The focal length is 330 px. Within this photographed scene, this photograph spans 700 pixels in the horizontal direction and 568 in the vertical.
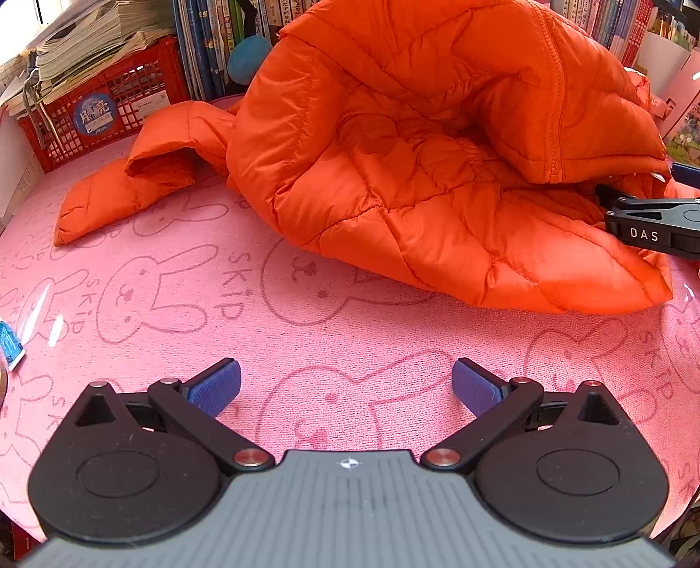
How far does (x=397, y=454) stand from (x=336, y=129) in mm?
196

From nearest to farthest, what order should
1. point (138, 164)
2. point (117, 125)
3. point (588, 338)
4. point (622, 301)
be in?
point (622, 301) < point (588, 338) < point (138, 164) < point (117, 125)

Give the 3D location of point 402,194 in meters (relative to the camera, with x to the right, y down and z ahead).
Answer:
(0.030, -0.050, 0.177)

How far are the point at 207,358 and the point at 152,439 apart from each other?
11.1 centimetres

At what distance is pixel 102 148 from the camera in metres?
0.40

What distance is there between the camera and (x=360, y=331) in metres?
0.17

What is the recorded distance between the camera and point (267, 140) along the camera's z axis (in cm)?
16.4

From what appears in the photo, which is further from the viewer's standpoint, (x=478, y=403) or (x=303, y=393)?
(x=303, y=393)

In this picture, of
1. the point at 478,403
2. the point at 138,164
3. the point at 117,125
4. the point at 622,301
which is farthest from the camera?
the point at 117,125

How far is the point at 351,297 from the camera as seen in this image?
183mm

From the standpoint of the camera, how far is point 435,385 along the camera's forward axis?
0.15 meters

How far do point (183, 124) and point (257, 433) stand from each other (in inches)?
9.59

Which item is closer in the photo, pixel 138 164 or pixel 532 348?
pixel 532 348

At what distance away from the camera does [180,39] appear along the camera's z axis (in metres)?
0.32

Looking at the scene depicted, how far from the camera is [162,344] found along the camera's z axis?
16.9 centimetres

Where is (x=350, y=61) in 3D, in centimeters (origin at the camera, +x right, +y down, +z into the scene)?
(0.1, -13.7, 16.9)

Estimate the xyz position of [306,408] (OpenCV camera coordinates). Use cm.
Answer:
(-2.0, 6.0, 14.6)

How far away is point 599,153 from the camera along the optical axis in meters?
0.16

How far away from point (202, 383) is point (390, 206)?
0.12 meters

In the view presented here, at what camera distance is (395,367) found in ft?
0.51

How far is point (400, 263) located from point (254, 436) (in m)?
0.11

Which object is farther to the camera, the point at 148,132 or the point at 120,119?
the point at 120,119

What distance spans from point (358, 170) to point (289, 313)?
0.293ft
